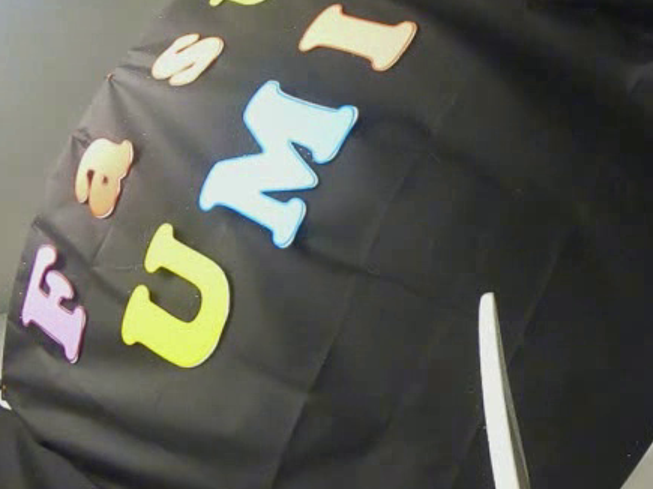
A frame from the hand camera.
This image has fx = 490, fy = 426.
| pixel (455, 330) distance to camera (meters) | 0.999 |
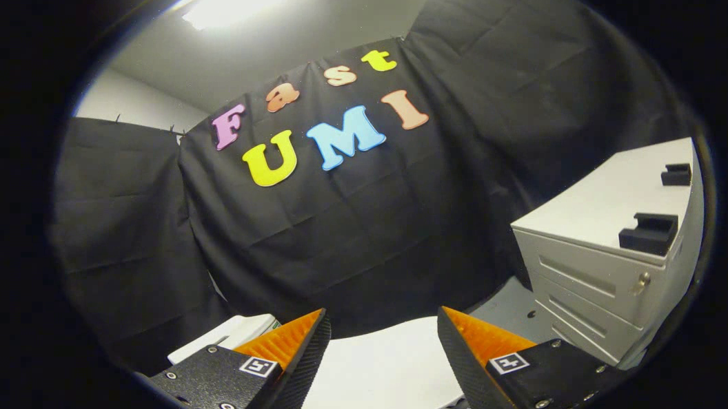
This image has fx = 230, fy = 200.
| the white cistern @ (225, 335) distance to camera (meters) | 0.408 |
